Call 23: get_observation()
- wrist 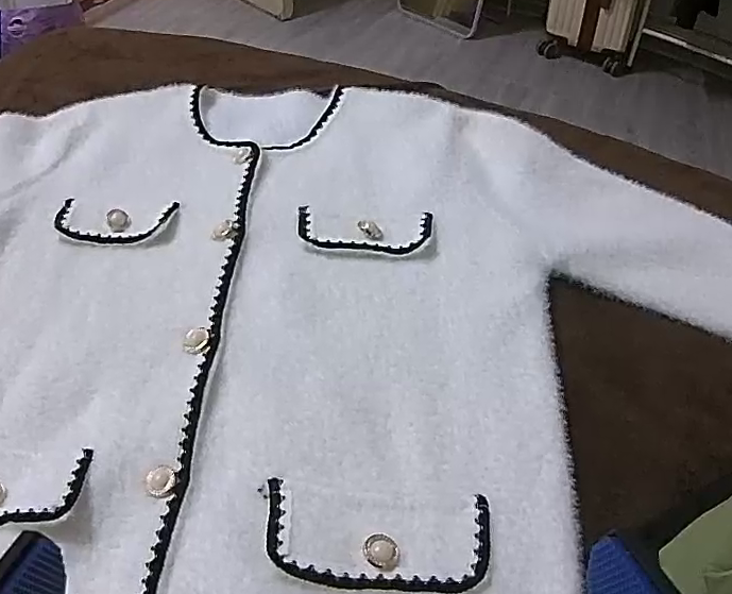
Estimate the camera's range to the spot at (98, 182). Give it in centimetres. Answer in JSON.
{"answer_cm": 54.1}
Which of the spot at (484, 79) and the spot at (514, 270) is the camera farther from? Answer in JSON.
{"answer": "spot at (484, 79)"}
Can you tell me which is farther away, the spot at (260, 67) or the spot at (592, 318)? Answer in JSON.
{"answer": "spot at (260, 67)"}
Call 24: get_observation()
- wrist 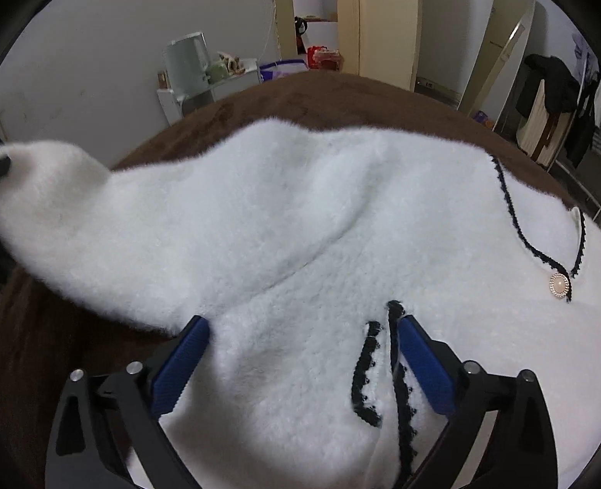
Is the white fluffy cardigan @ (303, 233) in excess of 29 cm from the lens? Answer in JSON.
{"answer": false}
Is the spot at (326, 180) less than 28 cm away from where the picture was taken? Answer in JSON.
{"answer": true}
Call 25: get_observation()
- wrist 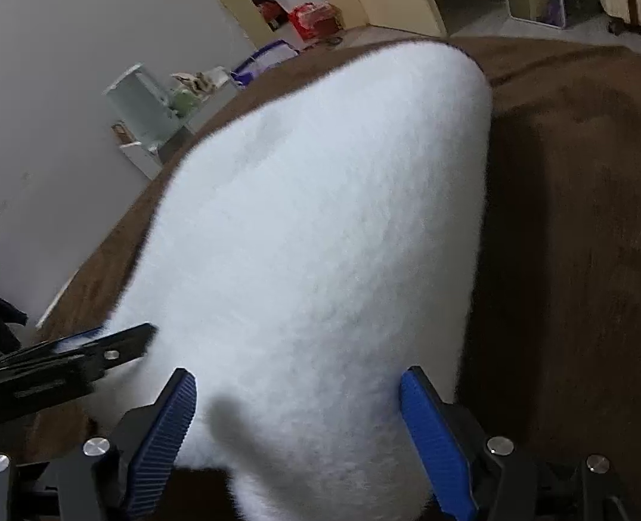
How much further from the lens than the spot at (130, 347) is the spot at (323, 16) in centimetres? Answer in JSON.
{"answer_cm": 192.5}
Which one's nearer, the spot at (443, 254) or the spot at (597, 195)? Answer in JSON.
{"answer": "spot at (443, 254)"}
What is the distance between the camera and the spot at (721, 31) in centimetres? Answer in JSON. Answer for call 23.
{"answer_cm": 181.3}
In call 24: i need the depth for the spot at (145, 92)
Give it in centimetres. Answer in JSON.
{"answer_cm": 72.4}
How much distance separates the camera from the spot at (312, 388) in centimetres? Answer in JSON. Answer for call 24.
{"answer_cm": 9.1}
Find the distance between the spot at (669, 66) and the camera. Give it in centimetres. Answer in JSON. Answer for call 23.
{"answer_cm": 193.5}
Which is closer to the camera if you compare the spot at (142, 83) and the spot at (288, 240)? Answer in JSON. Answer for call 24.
{"answer": "spot at (288, 240)"}
